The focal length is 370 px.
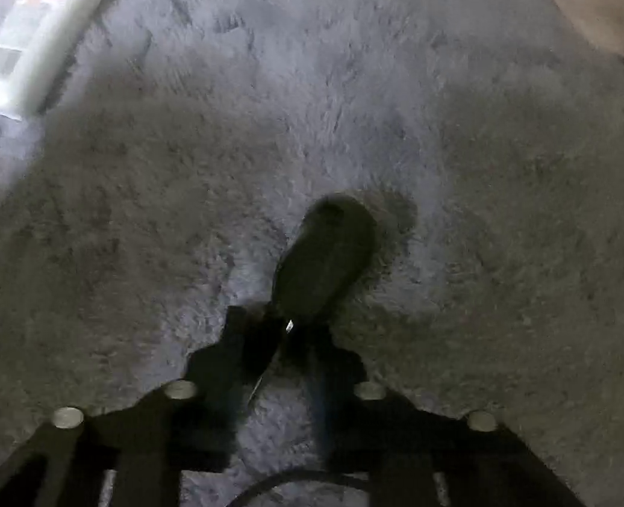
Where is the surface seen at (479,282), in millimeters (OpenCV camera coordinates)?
(63, 12, 129)

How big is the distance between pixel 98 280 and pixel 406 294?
112 millimetres

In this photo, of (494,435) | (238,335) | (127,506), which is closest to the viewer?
(127,506)

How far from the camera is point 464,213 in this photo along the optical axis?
0.129 metres

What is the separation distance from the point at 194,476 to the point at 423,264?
0.390ft

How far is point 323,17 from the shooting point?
129mm

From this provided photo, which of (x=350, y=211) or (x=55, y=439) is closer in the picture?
(x=55, y=439)

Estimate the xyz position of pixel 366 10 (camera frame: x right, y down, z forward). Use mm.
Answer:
(26, -100, 129)

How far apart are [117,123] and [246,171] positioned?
0.056 m

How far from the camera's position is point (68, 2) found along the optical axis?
10.7cm

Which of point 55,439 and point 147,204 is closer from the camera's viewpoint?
point 55,439

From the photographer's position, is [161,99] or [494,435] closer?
[494,435]

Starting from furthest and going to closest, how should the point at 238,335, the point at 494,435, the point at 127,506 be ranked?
the point at 238,335 > the point at 494,435 > the point at 127,506

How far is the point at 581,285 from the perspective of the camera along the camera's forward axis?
13.1cm

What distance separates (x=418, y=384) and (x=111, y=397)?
11.5cm

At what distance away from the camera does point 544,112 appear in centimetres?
13.2

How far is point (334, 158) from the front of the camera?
129 mm

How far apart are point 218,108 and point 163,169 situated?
0.101ft

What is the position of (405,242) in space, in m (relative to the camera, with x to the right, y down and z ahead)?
(0.033, -0.003, 0.129)

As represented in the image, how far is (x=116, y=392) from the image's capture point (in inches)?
4.70

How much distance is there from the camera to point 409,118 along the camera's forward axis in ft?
0.426

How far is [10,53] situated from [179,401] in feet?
0.529

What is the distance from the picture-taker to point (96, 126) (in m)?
0.121
